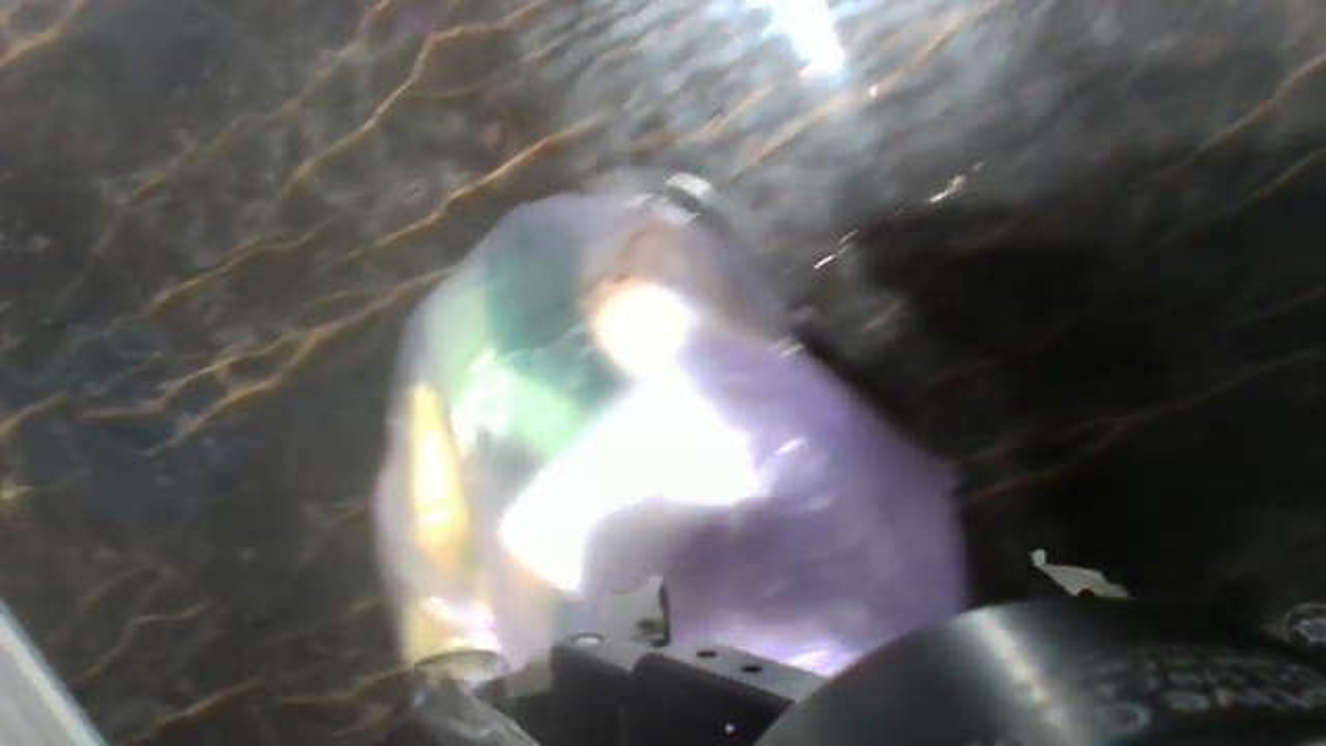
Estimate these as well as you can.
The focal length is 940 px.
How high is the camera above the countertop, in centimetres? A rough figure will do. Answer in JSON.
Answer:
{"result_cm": 33}
